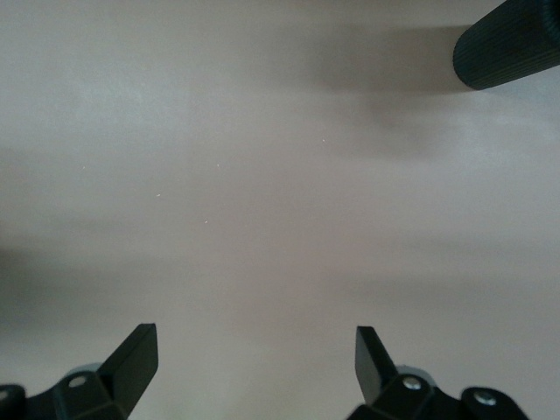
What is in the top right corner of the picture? A dark, ribbed cylindrical object
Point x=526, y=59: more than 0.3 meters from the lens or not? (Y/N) Y.
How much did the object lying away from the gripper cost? I can't tell its price from the photo.
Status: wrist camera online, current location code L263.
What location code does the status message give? L263
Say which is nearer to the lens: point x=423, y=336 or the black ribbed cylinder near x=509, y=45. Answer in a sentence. The closer one is the black ribbed cylinder near x=509, y=45.
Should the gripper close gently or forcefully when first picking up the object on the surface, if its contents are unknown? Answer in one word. Gently
